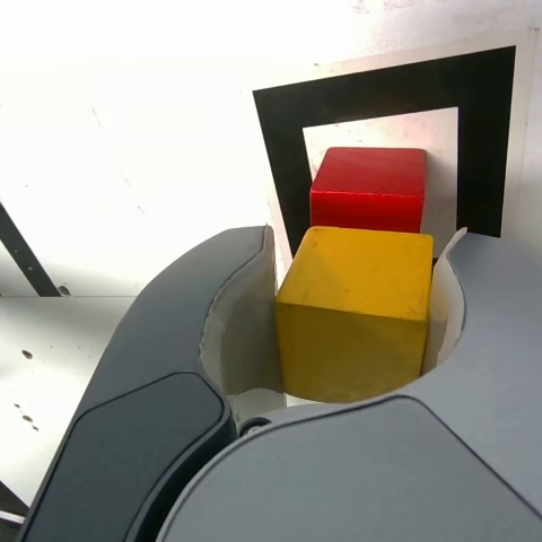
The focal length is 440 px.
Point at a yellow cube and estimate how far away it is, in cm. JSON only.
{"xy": [351, 299], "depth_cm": 11.0}
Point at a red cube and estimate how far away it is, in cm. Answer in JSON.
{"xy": [367, 189], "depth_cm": 15.7}
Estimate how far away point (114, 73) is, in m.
0.193
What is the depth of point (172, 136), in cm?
20.4
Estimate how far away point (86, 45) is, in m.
0.188
